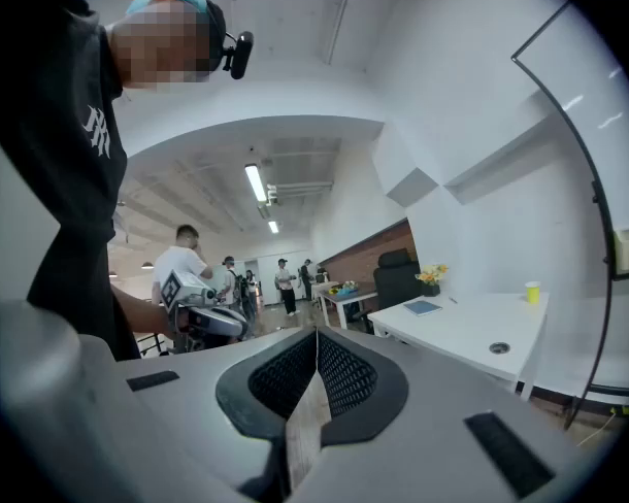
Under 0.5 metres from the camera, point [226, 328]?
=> Yes.
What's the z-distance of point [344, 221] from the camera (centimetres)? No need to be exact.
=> 266
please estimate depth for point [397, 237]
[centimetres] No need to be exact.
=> 161
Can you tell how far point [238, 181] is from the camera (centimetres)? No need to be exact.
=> 302
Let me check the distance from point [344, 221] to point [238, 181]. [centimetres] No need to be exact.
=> 243
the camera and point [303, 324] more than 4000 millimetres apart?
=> No.
